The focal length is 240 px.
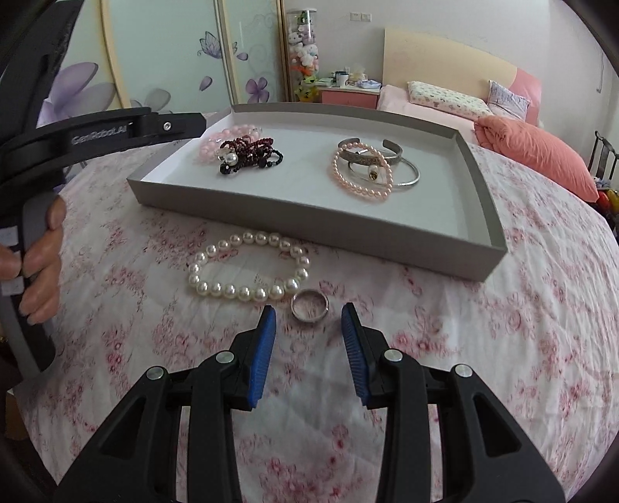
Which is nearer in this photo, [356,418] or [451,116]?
[356,418]

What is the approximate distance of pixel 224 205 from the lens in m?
0.16

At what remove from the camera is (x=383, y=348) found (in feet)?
0.27

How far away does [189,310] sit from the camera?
0.437 ft

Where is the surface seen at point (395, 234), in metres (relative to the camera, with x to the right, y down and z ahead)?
(0.049, -0.009, 0.128)

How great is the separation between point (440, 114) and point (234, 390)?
1661 mm

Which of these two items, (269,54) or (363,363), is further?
(269,54)

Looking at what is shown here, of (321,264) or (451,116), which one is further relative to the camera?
(451,116)

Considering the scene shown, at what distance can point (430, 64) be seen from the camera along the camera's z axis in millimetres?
1278

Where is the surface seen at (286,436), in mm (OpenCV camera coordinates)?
(-11, 88, 88)

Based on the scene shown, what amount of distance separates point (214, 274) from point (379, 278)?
0.349 ft

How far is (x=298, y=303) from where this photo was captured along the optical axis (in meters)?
0.13

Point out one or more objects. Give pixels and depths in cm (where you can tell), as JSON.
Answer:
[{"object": "white pearl bracelet", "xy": [248, 267]}, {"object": "silver ring", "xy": [310, 306]}, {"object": "grey tray", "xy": [480, 194], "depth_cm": 15.9}, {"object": "pink pearl bracelet", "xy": [362, 172]}]

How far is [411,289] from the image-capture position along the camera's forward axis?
0.446 feet

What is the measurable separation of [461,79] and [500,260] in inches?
83.73

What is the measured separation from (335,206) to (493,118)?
126.7cm

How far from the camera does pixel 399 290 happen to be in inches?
5.35

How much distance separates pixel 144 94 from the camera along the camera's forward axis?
0.71 m
